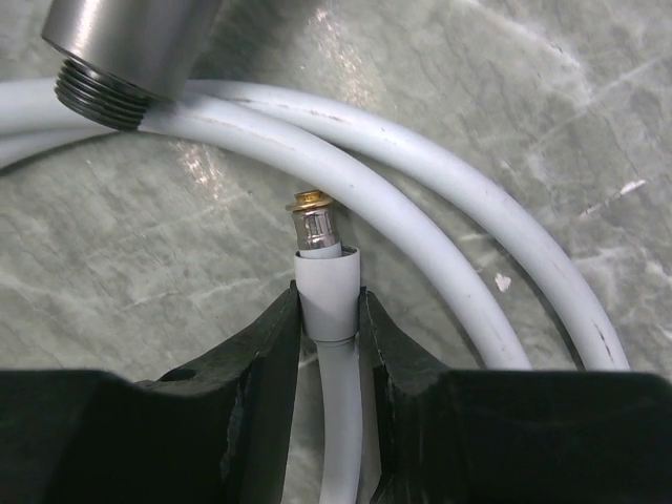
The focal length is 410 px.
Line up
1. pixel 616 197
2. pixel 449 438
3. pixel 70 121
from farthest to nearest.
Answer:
1. pixel 616 197
2. pixel 70 121
3. pixel 449 438

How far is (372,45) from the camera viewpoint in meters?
0.14

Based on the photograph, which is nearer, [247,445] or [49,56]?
[247,445]

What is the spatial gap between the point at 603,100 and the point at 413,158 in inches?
2.83

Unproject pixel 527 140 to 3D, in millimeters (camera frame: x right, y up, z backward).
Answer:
(65, 39, -144)

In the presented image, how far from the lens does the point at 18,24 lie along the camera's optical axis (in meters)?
0.14

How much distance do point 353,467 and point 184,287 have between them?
0.09 meters

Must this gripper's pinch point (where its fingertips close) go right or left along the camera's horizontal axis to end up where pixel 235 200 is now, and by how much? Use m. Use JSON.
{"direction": "left", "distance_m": 0.034}

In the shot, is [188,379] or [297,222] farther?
[297,222]

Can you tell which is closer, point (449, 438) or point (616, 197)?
point (449, 438)

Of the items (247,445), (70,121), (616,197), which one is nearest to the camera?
(247,445)

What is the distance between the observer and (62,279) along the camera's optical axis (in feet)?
0.50

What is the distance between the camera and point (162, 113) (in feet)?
0.41

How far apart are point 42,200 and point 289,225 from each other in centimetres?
9.1

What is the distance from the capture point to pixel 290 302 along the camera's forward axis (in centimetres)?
13.0

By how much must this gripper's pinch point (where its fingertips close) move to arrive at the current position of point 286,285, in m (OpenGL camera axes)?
(-0.016, 0.005, -0.004)

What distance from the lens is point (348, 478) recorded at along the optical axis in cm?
15.8

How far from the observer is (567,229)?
14.9 centimetres

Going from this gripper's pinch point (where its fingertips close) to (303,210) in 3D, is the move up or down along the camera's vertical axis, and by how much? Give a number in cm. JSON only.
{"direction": "up", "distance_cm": 3.1}

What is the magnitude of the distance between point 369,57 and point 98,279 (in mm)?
127

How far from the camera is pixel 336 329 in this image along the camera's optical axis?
0.459 ft

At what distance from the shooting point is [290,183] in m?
0.15

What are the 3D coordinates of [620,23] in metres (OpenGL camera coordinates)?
(0.094, 0.077, -0.138)

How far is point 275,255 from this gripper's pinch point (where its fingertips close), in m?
0.03

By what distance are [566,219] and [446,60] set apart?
7.1 centimetres

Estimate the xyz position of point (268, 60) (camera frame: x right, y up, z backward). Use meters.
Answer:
(-0.026, 0.065, -0.141)
